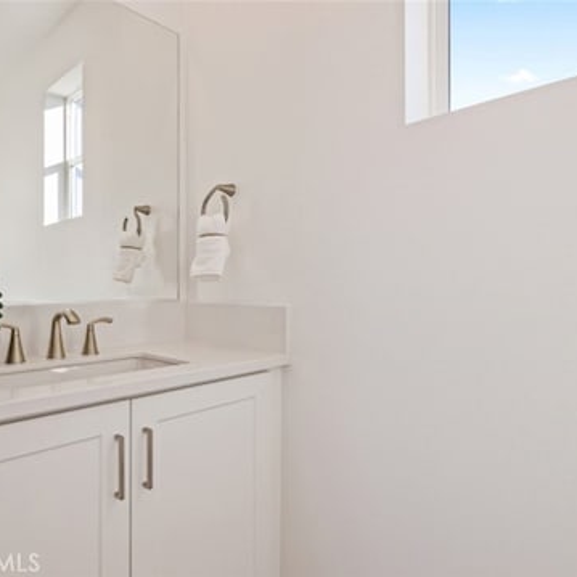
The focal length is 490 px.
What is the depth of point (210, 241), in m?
1.54
